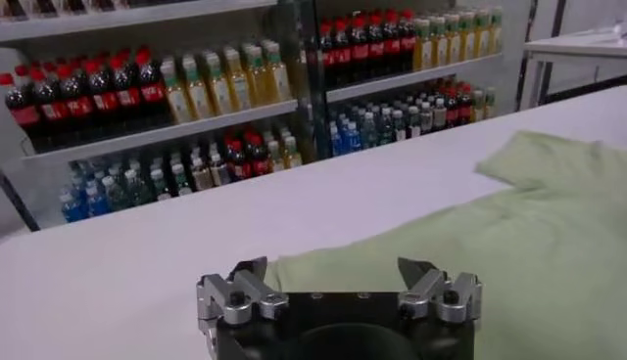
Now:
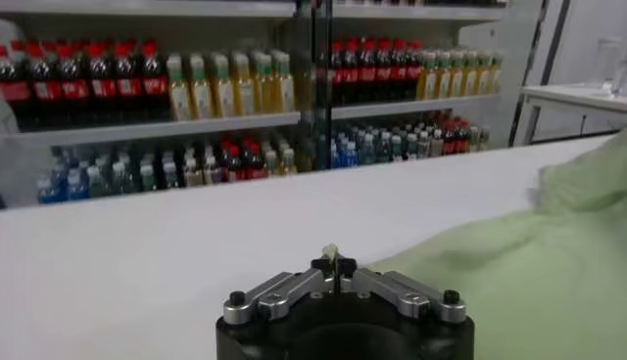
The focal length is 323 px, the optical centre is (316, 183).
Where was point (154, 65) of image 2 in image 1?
[148, 72]
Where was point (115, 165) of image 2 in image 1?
[127, 173]
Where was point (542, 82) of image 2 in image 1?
[553, 32]
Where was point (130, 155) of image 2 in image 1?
[140, 161]
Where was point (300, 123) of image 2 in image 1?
[298, 110]
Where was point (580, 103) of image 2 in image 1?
[586, 53]
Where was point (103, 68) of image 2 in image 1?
[101, 82]
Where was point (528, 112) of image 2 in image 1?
[533, 69]
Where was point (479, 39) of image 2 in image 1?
out of view
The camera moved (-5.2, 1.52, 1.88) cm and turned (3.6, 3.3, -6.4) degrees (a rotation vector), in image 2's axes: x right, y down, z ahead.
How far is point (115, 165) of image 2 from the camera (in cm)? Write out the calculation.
Same point in image 1: (127, 173)
Lens distortion: small
Corrected for the turn = (127, 173) rotated by (-3.6, -3.3, 6.4) degrees = (103, 170)
Shift in x = 103 - 115 = -12 px
Pixels from centre = 103 - 316 = -213 px
Depth = (focal length · move right - pixels from centre · move ahead) / shift = (323 · (-5.2) - (-213) · 1.88) / (-12) = (-1679.6 - (-400.44)) / (-12) = -1279.16 / (-12) = 106.6 cm
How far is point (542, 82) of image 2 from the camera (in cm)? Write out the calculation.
Same point in image 1: (553, 32)
Lens distortion: small
Corrected for the turn = (553, 32) rotated by (-3.6, -3.3, 6.4) degrees = (533, 86)
Shift in x = 533 - 542 = -9 px, too small to triangulate
Estimated depth ≈ 236.3 cm
